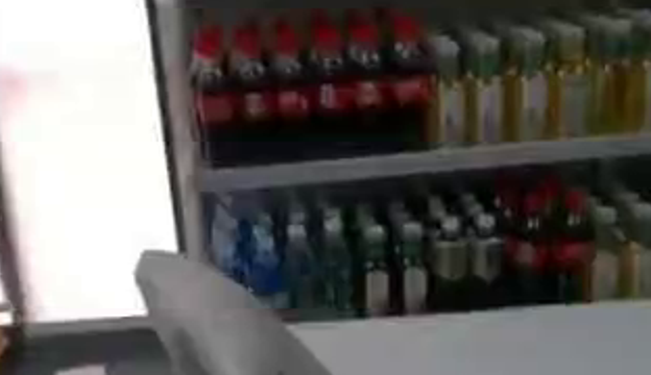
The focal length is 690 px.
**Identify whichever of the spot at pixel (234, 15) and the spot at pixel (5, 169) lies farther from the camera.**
The spot at pixel (5, 169).

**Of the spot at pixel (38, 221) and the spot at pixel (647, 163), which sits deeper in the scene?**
The spot at pixel (38, 221).

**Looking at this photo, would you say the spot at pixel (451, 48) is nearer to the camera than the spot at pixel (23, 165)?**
Yes.

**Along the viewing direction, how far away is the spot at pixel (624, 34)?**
About 1.33m.

